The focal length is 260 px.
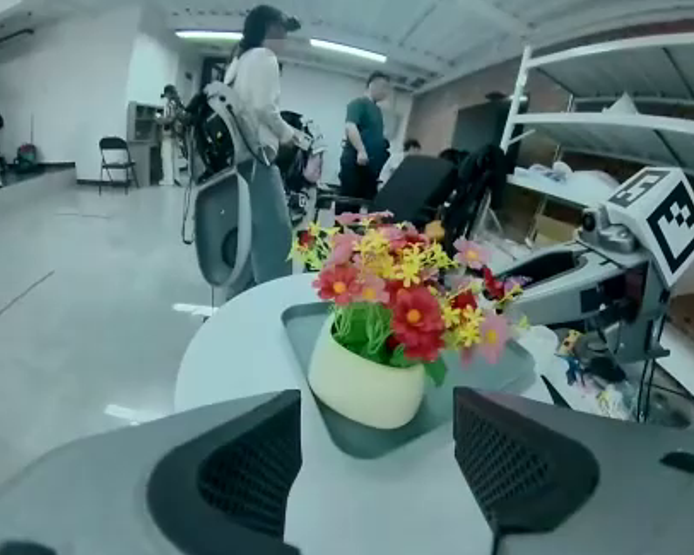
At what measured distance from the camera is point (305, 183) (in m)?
3.202

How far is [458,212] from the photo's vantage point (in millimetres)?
1515

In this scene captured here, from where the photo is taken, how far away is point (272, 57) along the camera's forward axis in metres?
0.882

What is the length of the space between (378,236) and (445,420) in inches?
8.43

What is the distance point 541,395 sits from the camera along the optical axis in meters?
0.279

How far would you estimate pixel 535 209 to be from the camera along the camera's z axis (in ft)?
5.893

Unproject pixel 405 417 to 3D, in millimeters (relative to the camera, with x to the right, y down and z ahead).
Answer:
(54, 136, 228)

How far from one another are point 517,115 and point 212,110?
70.36 inches

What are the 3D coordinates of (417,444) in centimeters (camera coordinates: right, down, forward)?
(6.2, 15.7, 21.1)

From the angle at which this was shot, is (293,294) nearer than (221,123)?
Yes

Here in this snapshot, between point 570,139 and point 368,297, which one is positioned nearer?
point 368,297

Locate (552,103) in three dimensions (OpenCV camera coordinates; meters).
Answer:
(1.785, -1.549, 1.574)

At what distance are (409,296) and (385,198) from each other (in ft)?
4.266

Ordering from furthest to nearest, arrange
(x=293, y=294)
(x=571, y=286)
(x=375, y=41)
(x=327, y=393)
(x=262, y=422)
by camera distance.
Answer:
1. (x=375, y=41)
2. (x=293, y=294)
3. (x=327, y=393)
4. (x=571, y=286)
5. (x=262, y=422)

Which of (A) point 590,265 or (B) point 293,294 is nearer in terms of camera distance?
(A) point 590,265

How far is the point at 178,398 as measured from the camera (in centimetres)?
22.9

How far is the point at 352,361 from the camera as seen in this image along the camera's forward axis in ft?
0.720

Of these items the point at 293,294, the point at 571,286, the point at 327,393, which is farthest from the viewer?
the point at 293,294

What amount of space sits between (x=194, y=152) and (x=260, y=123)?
0.319 metres

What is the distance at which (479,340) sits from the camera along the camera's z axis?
139mm

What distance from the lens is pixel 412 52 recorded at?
3340 mm

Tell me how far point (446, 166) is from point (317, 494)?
46.46 inches

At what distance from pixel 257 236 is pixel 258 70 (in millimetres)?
735
